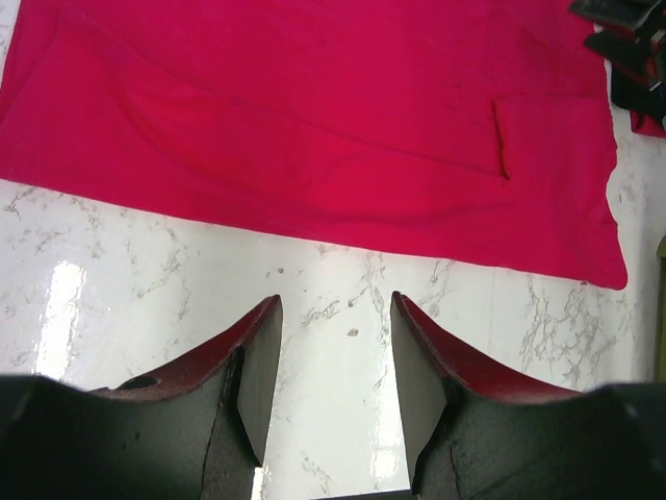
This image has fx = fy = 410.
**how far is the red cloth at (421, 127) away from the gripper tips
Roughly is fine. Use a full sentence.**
The red cloth at (421, 127) lies roughly 31 cm from the fingertips.

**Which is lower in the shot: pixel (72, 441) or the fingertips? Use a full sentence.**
Pixel (72, 441) is lower in the shot.

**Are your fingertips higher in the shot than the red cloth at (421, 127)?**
No.

